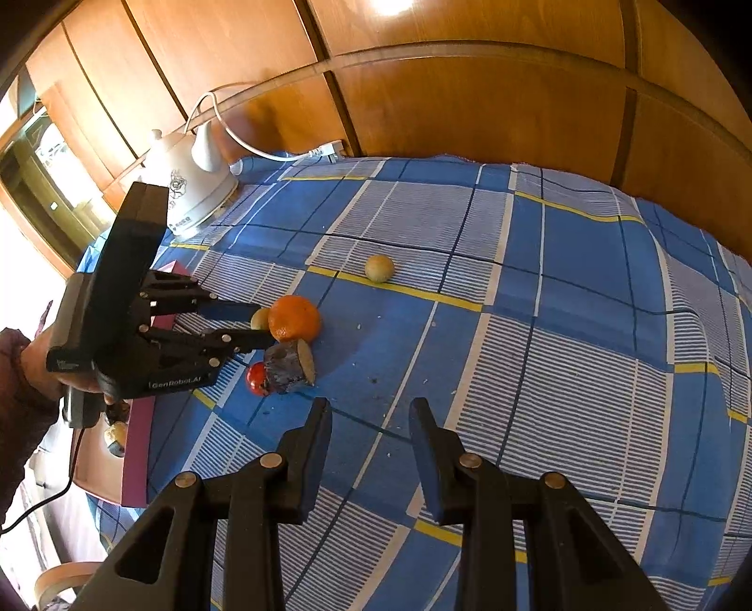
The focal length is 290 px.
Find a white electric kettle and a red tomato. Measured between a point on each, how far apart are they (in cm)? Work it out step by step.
White electric kettle: pixel (181, 162), depth ≈ 30.9 cm
Red tomato: pixel (257, 382), depth ≈ 19.8 cm
Difference across the image ≈ 34.9 cm
Depth difference = 30.9 − 19.8 = 11.1 cm
Total distance = √(difference across the image² + depth difference²) = √(34.9² + 11.1²) = 36.6 cm
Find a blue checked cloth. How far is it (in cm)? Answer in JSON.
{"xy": [567, 325], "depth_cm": 17.9}
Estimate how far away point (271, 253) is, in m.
0.30
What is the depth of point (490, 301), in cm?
20.7
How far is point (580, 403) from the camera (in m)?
0.15
